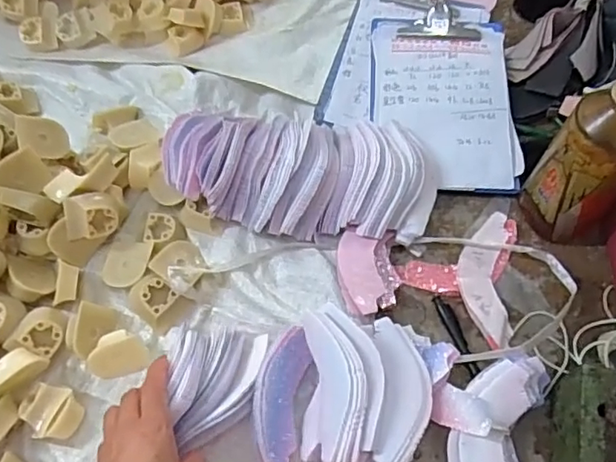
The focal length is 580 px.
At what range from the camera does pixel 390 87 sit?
0.627m

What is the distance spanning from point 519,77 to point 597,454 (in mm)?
396

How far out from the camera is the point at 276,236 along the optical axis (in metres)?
0.552

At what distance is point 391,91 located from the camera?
624mm

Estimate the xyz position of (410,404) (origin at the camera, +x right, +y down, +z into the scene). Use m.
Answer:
(0.081, 0.138, 0.460)

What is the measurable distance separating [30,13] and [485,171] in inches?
22.07

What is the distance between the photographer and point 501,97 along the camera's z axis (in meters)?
0.608

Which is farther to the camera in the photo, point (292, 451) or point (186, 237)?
point (186, 237)

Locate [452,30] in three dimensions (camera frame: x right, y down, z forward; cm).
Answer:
(16.4, -22.7, 65.6)

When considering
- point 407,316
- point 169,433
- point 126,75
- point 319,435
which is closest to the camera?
point 169,433

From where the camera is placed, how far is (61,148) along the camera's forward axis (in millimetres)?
577

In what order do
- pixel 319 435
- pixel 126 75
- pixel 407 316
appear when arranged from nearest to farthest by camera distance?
pixel 319 435, pixel 407 316, pixel 126 75

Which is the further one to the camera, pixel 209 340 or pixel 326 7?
pixel 326 7

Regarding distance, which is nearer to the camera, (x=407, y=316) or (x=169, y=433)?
(x=169, y=433)

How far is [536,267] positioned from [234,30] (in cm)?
44.1

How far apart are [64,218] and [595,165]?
0.456 m

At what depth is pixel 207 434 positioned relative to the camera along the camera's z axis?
44.1 cm

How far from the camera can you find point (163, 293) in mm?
517

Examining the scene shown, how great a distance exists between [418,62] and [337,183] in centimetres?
19.0

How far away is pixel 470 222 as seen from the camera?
56.6 centimetres

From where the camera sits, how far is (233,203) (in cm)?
55.4

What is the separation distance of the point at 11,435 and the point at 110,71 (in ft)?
1.318

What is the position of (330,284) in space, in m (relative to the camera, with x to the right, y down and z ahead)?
(0.021, 0.050, 0.535)
